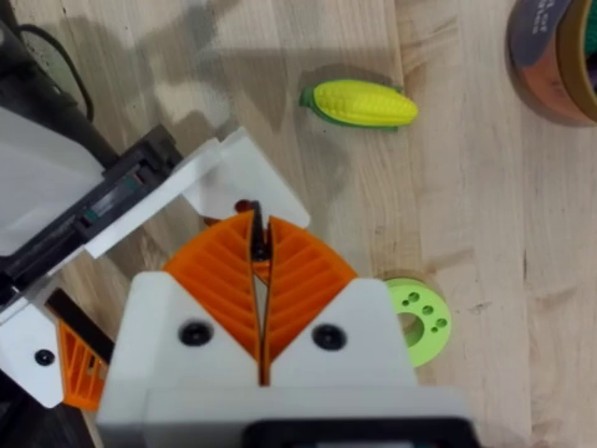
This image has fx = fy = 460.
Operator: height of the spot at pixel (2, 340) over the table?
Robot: 18.1 cm
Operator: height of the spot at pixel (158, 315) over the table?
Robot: 28.5 cm
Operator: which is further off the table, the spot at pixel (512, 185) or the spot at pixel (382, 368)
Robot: the spot at pixel (382, 368)
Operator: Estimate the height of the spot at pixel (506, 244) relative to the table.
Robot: 0.0 cm
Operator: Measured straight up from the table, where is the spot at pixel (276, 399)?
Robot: 30.6 cm
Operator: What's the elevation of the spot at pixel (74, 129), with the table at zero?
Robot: 16.8 cm
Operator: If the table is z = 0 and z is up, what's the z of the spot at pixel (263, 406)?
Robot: 30.7 cm
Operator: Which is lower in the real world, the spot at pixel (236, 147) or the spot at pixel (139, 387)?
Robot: the spot at pixel (236, 147)
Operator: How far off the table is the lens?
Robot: 37.2 cm
